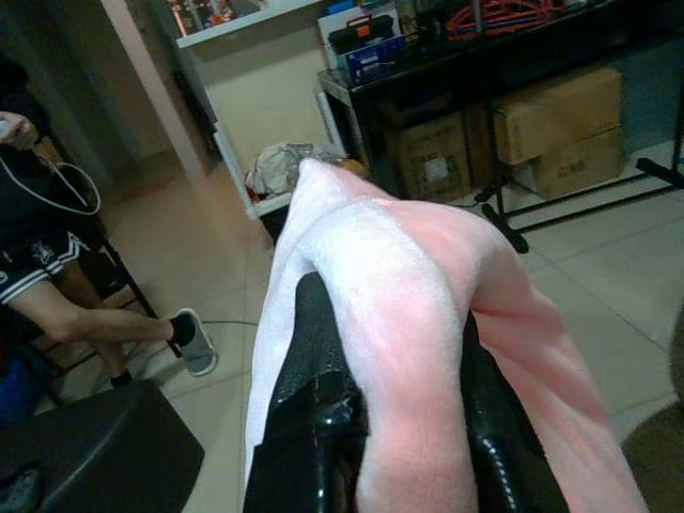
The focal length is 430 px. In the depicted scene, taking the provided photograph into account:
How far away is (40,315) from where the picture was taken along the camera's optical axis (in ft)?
3.817

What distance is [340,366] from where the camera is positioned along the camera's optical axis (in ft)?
0.200

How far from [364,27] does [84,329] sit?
148.5cm

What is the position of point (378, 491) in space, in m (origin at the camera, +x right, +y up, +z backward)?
(0.004, -0.030, -0.055)

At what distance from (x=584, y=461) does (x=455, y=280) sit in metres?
0.084

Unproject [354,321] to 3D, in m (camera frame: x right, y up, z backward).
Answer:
(0.001, -0.009, -0.061)

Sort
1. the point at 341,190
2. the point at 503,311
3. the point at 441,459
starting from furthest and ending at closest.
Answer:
the point at 341,190
the point at 503,311
the point at 441,459

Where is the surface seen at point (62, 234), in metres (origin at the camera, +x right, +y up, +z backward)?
(-0.787, 0.057, -1.209)

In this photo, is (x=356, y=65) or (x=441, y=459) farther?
(x=356, y=65)

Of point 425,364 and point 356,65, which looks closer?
point 425,364

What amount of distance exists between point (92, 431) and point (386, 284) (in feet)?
3.750

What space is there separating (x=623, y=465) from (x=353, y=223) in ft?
0.358

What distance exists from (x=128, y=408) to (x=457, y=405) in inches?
44.39

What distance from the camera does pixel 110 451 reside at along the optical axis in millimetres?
947

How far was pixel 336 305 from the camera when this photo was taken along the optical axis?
65mm

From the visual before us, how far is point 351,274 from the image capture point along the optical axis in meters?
0.065

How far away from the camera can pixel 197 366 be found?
4.931ft

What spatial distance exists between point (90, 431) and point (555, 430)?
1.116m

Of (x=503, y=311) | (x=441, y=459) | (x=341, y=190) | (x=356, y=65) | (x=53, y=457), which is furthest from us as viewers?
(x=356, y=65)

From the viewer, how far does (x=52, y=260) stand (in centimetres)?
119.2

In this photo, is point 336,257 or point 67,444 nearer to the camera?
point 336,257

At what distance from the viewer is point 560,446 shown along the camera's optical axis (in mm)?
116

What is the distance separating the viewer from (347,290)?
64 millimetres
